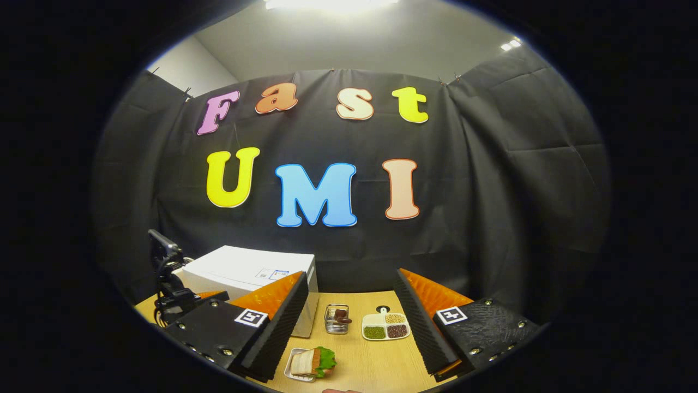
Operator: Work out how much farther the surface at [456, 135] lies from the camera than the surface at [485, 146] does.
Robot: approximately 5.6 inches
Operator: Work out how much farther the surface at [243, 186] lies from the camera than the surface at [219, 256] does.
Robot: approximately 8.1 inches
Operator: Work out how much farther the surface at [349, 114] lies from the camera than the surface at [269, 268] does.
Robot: approximately 11.2 inches
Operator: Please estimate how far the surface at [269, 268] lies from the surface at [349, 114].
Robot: approximately 30.5 inches
